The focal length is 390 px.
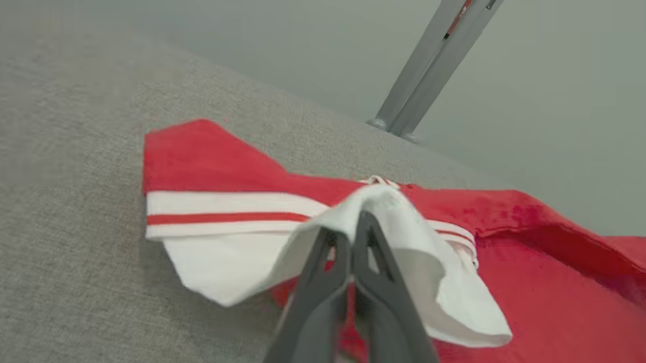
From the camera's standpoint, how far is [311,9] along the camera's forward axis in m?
0.580

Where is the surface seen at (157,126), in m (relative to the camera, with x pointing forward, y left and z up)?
(0.230, 0.096, 0.032)

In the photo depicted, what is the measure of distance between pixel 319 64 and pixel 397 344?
1.979 feet

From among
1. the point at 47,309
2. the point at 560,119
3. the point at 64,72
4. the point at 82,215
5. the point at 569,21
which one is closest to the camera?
the point at 47,309

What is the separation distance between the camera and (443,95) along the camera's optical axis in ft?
2.129

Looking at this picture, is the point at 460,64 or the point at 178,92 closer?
the point at 178,92

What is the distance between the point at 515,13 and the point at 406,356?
0.631 m

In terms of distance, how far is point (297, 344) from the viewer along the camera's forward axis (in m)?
0.063

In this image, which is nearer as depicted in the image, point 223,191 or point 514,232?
point 223,191

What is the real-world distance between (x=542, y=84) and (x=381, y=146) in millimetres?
442

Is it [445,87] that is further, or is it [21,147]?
[445,87]

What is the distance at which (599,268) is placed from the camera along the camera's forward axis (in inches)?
10.24

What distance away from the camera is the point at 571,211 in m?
0.776

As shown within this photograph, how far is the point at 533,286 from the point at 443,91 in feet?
1.540

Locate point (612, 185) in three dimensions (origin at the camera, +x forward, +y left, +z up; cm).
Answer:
(73.2, -57.3, -0.6)

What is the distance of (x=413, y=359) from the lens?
63 millimetres

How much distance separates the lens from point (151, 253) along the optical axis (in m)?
0.168

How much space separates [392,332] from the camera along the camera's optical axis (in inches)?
2.68

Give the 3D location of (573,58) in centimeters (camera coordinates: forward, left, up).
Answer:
(59.5, -39.3, 19.4)

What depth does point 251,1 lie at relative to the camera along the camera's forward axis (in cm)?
57.7

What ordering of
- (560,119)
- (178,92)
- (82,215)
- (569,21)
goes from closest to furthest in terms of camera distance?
1. (82,215)
2. (178,92)
3. (569,21)
4. (560,119)

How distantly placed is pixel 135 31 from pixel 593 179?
79.6 cm

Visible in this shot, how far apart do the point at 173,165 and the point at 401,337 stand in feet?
0.403
